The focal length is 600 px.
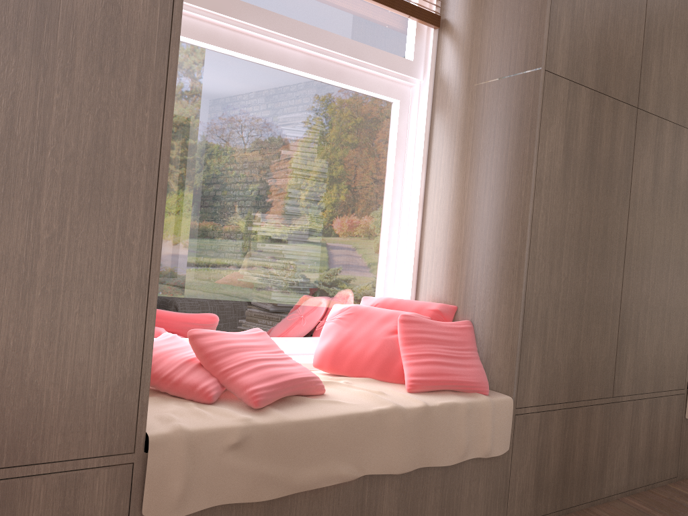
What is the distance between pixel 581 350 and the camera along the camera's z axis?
2.54 meters

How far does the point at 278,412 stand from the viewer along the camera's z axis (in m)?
1.75

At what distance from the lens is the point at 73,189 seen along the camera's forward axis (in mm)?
1359

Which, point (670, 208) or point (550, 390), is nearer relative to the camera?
point (550, 390)

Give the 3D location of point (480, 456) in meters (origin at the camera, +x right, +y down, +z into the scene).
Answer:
(0.50, 0.73, 2.18)

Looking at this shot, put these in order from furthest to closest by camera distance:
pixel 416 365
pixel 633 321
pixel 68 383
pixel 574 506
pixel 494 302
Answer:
1. pixel 633 321
2. pixel 574 506
3. pixel 494 302
4. pixel 416 365
5. pixel 68 383

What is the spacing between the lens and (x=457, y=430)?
2.10 meters

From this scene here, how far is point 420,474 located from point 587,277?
1.14 metres

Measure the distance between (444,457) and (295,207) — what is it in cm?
116

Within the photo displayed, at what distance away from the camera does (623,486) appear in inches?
110

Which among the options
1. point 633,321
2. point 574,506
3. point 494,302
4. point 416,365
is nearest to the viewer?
point 416,365

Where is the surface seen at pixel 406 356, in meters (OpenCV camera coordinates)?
(0.24, 0.38, 2.28)

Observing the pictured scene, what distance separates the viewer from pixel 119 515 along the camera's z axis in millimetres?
1455

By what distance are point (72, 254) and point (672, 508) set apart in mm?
2750

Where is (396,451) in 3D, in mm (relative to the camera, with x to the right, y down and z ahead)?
(169, 629, 1934)

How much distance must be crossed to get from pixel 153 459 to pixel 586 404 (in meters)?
1.89

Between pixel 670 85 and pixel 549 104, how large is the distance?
3.12 ft

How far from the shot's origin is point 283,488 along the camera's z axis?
5.56 feet

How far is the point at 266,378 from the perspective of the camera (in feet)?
6.00

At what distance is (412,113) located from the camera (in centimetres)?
282

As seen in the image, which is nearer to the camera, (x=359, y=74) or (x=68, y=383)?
(x=68, y=383)

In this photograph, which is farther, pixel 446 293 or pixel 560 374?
pixel 446 293

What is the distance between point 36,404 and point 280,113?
1.52 m
